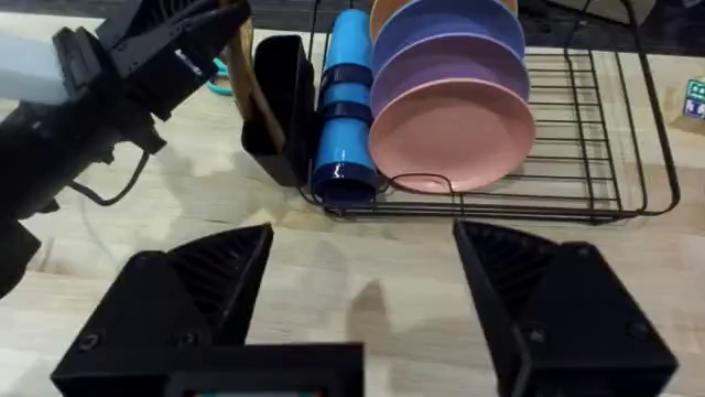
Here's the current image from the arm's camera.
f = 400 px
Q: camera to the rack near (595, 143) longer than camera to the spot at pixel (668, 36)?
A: No.
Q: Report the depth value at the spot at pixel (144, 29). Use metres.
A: Approximately 0.288 metres.
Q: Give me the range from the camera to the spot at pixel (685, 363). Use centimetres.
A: Approximately 44.1 centimetres.
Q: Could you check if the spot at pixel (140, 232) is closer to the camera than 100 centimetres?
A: Yes.
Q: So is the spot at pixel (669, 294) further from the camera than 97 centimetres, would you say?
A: No.
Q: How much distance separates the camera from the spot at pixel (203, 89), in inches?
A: Approximately 23.7 inches.
